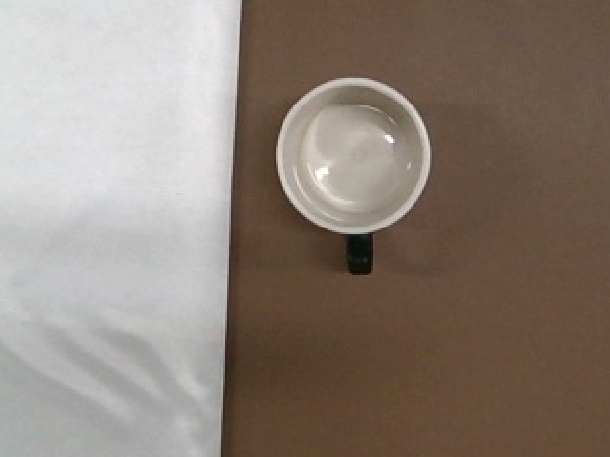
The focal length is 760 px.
Depth reading at the point at (528,131)? [inches] Round it.
=> Depth: 21 inches.
Calculate the distance from the point at (288,69) to the point at (466,270). [inches] Round it.
=> Close to 8 inches.
What distance is the point at (288,69) from the camera at? [inches] Round it.
=> Around 22 inches.
Where along the depth axis is the point at (309,83), counting from the camera? [inches] Round it.
=> It's roughly 22 inches from the lens.
